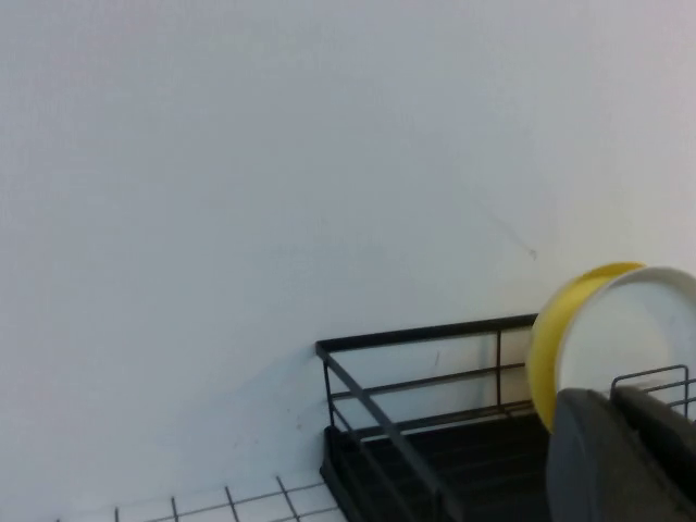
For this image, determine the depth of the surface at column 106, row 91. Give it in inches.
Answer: About 20.5 inches from the camera.
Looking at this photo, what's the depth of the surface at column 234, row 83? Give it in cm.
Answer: That's 54.7 centimeters.
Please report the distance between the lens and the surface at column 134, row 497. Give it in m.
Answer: Looks like 0.609 meters.
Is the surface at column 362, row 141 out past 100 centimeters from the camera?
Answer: nope
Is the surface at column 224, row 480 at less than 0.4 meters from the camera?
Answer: nope
